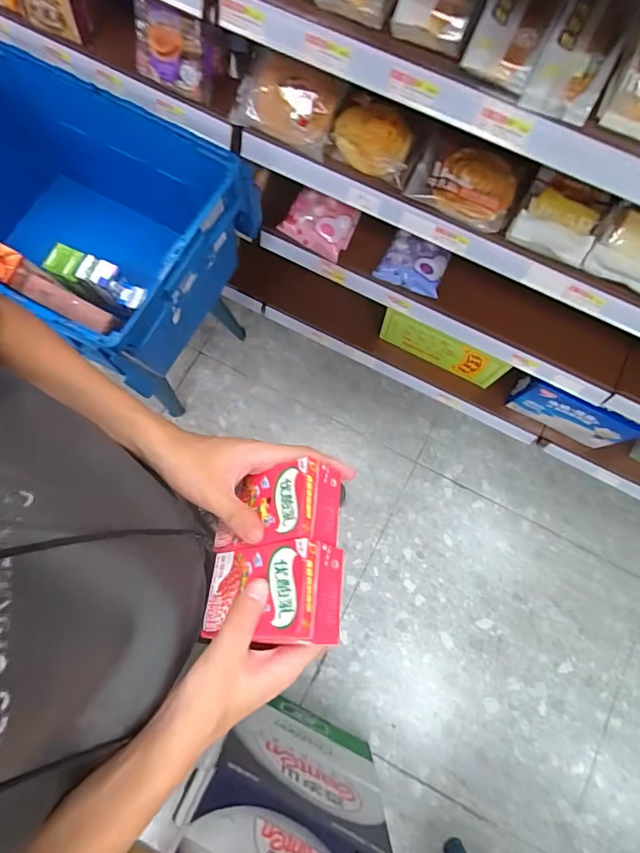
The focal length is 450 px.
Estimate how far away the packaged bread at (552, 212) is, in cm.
74.0
